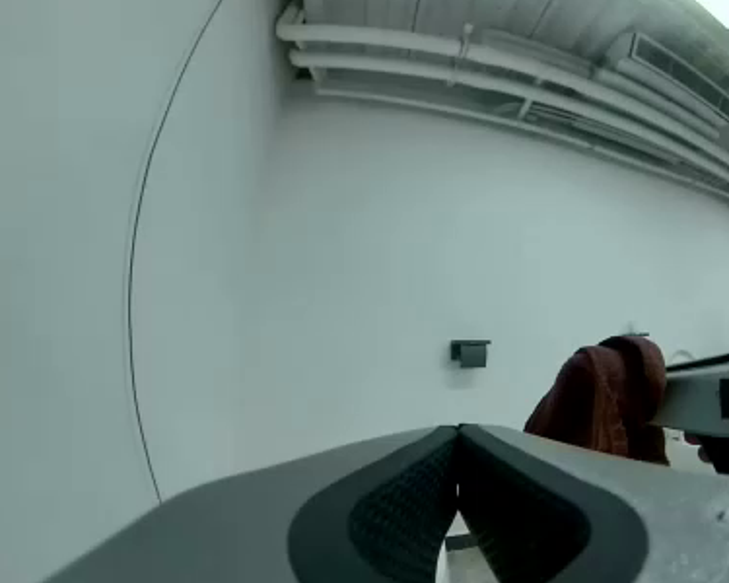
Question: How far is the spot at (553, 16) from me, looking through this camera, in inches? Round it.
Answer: about 39 in

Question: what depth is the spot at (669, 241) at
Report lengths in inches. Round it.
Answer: about 53 in

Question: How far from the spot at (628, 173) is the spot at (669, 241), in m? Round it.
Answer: about 0.62 m

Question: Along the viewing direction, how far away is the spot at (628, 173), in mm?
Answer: about 1452 mm

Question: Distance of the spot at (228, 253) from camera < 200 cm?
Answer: yes

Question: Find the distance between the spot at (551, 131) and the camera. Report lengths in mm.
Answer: about 1442 mm

